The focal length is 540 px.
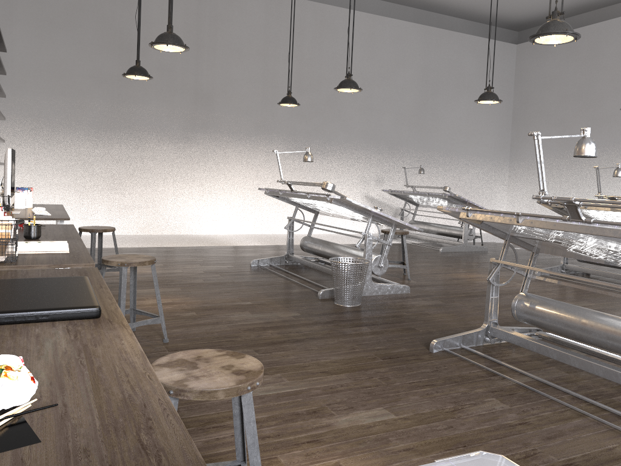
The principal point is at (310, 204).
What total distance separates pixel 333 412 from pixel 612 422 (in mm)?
1280

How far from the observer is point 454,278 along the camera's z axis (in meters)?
6.06

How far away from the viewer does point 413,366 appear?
3.08 metres

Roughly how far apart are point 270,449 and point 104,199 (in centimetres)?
733

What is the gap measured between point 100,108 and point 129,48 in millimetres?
1085

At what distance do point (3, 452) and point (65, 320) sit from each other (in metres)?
0.67

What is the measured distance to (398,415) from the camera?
2421 millimetres

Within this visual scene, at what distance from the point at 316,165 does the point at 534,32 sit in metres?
6.62

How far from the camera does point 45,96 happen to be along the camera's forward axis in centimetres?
814

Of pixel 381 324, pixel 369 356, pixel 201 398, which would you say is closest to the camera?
pixel 201 398

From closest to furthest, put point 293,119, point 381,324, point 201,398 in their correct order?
point 201,398
point 381,324
point 293,119

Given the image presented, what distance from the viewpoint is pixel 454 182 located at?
11.8 meters

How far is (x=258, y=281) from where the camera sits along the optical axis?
17.6 feet

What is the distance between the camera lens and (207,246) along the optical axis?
788cm

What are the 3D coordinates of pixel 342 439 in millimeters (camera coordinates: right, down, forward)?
(132, 951, 2177)

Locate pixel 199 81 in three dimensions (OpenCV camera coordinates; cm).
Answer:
(-190, -211, 916)

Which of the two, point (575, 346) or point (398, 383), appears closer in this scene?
point (398, 383)

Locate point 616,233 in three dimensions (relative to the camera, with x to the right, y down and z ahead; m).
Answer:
(1.37, 0.13, 2.41)

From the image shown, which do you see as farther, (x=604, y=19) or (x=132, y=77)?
(x=604, y=19)

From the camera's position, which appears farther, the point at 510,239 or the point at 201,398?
the point at 510,239

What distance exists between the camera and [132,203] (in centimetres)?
880

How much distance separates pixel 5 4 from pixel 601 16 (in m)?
11.1

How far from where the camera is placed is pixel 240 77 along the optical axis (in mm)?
9486
